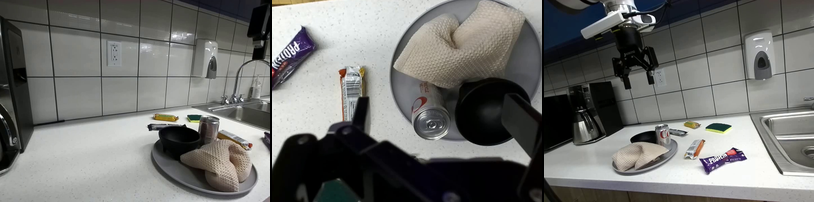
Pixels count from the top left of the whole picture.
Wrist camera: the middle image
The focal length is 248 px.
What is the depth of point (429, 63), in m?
0.387
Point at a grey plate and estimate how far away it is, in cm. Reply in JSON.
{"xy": [527, 50], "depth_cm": 43.1}
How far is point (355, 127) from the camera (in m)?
0.118
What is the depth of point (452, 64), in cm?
37.6
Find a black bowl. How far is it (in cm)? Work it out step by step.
Position in the image: (486, 114)
Endpoints: (472, 142), (503, 79)
Size in the image = sqrt((503 - 472)^2 + (142 - 79)^2) = 70 px
Actual size ≈ 11.9 cm
Distance from the camera = focal length * actual size / size in the image = 248 * 11.9 / 70 = 42.2 cm
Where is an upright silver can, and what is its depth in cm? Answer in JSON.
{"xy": [431, 120], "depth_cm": 37.1}
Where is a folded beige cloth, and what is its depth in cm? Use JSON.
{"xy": [466, 46], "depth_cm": 37.5}
